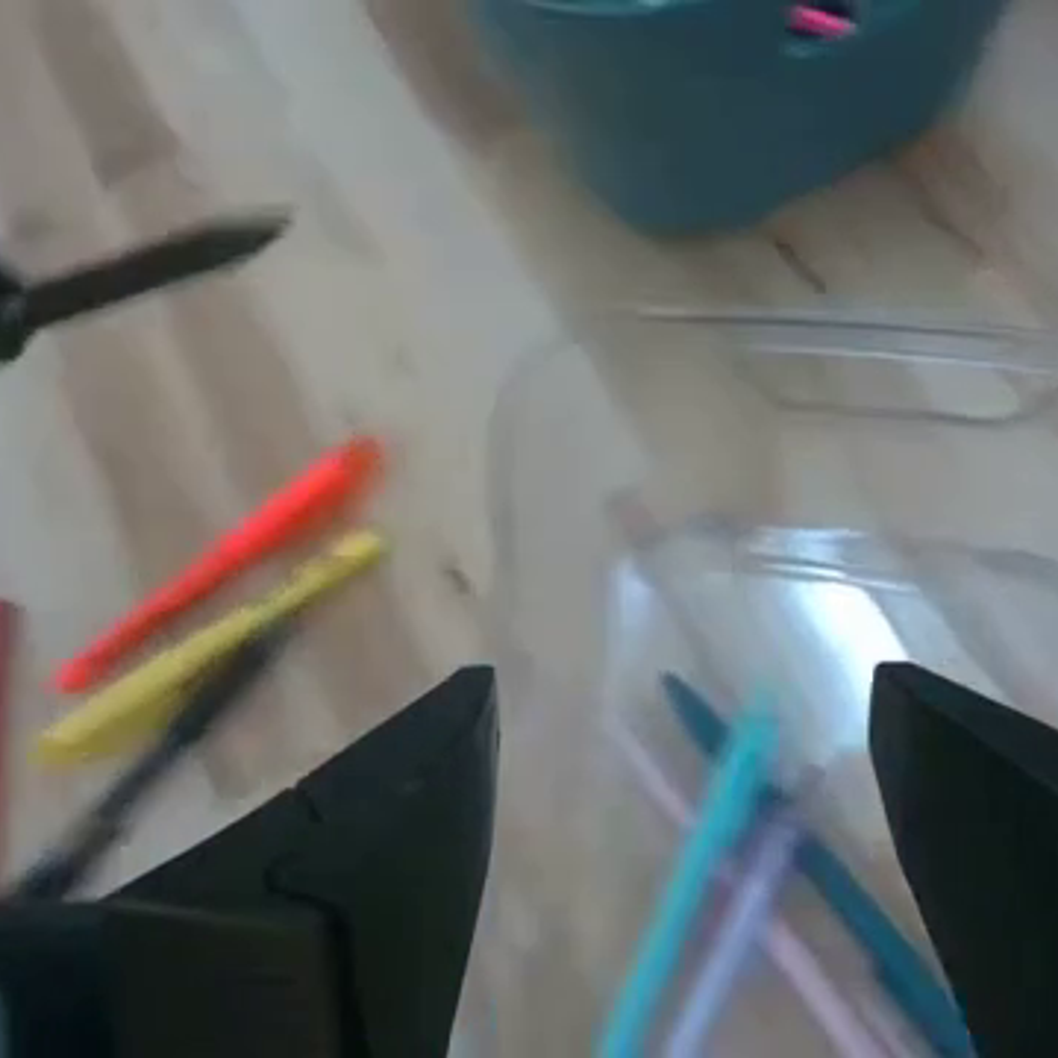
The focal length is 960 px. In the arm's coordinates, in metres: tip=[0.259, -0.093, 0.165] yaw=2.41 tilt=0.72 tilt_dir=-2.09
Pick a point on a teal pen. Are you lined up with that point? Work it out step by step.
Teal pen: pixel (700, 839)
Where the gripper would land if lowered vertically: (739, 796)
Error right in the picture ≈ -0.010 m
Error up in the picture ≈ -0.011 m
Picture right, in the arm's axes = (cos(yaw), sin(yaw)) = (cos(2.41), sin(2.41)) = (-0.744, 0.668)
Picture up, in the arm's axes = (-sin(yaw), cos(yaw)) = (-0.668, -0.744)
Move = error right × picture right + error up × picture up = -0.010 × (-0.744, 0.668) + (-0.011) × (-0.668, -0.744) = (0.015, 0.002) m
Target = tip + move = (0.259, -0.093) + (0.015, 0.002) = (0.274, -0.091) m
Length of the move = √(0.015² + 0.002²) = 0.015 m
Lined up (within 0.02 m)? 0.015 < 0.02, so yes
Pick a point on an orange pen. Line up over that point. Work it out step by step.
Orange pen: pixel (224, 559)
Where the gripper would land if lowered vertically: (739, 796)
Error right in the picture ≈ -0.169 m
Error up in the picture ≈ 0.079 m
Picture right, in the arm's axes = (cos(yaw), sin(yaw)) = (cos(2.41), sin(2.41)) = (-0.744, 0.668)
Picture up, in the arm's axes = (-sin(yaw), cos(yaw)) = (-0.668, -0.744)
Move = error right × picture right + error up × picture up = -0.169 × (-0.744, 0.668) + 0.079 × (-0.668, -0.744) = (0.073, -0.172) m
Target = tip + move = (0.259, -0.093) + (0.073, -0.172) = (0.332, -0.265) m
Length of the move = √(0.073² + (-0.172)²) = 0.187 m
Lined up before moving (within 0.02 m)? 0.187 ≥ 0.02, so no
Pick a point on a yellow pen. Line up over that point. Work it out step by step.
Yellow pen: pixel (213, 653)
Where the gripper would land if lowered vertically: (739, 796)
Error right in the picture ≈ -0.169 m
Error up in the picture ≈ 0.047 m
Picture right, in the arm's axes = (cos(yaw), sin(yaw)) = (cos(2.41), sin(2.41)) = (-0.744, 0.668)
Picture up, in the arm's axes = (-sin(yaw), cos(yaw)) = (-0.668, -0.744)
Move = error right × picture right + error up × picture up = -0.169 × (-0.744, 0.668) + 0.047 × (-0.668, -0.744) = (0.094, -0.148) m
Target = tip + move = (0.259, -0.093) + (0.094, -0.148) = (0.353, -0.241) m
Length of the move = √(0.094² + (-0.148)²) = 0.175 m
Lined up before moving (within 0.02 m)? 0.175 ≥ 0.02, so no
